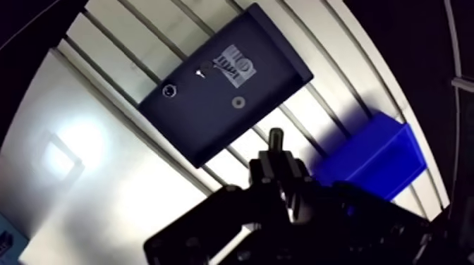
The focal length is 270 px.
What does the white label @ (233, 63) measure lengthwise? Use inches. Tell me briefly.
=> around 2.0 inches
